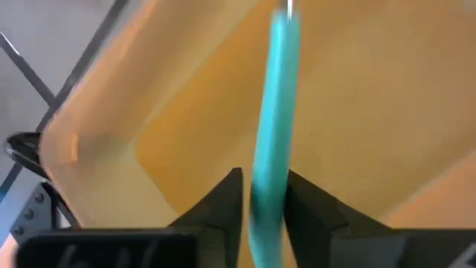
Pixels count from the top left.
| delta to the orange tray at [372, 112] (gripper frame) (inches; use signs: + is left and up and forward) | (-2.8, 0.7, 1.9) |
| Image up/down needed from the gripper's centerline for the mint-teal-handled spoon at [273, 126] | up |
| camera depth of the mint-teal-handled spoon at [273, 126] (inches) | 3.4 |
| end effector tip to the teal handle at [267, 179] distance (inches) | 0.9 |
